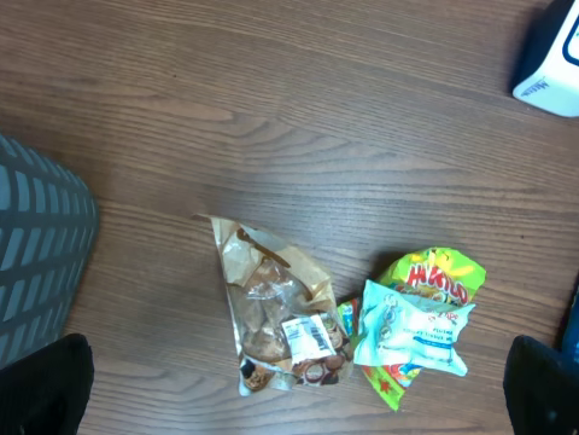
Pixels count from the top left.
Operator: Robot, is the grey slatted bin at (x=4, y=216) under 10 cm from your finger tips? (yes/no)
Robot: no
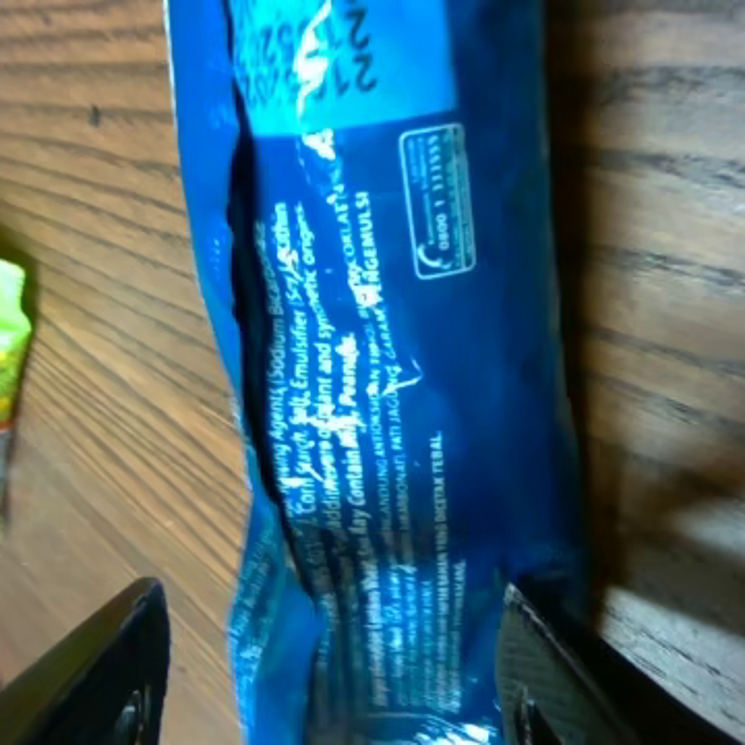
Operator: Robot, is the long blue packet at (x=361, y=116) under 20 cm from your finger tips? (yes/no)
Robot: yes
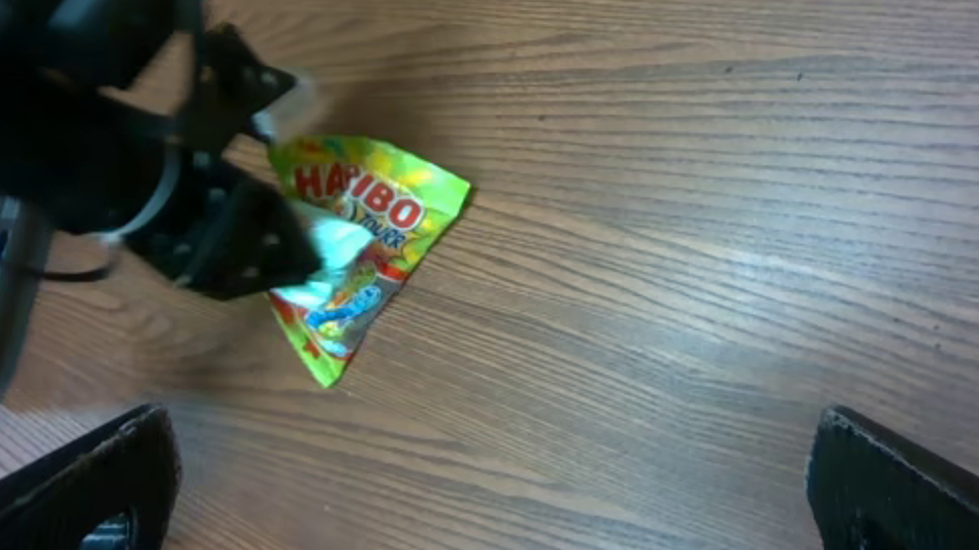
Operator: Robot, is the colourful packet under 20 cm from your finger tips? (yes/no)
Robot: no
